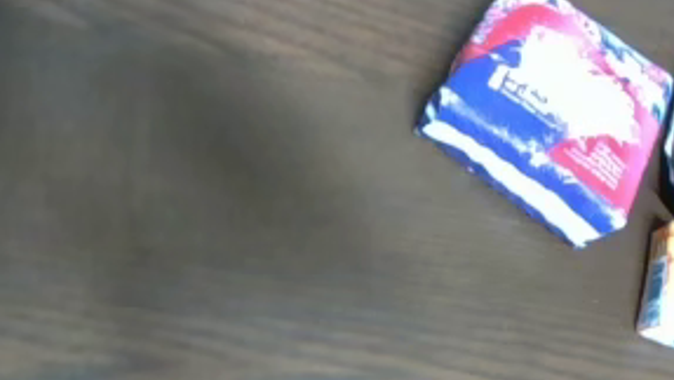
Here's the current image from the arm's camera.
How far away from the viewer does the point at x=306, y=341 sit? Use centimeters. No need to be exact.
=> 41 cm
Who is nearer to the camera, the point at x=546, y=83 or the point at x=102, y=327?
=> the point at x=102, y=327
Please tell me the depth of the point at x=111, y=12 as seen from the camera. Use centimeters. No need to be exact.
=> 45 cm
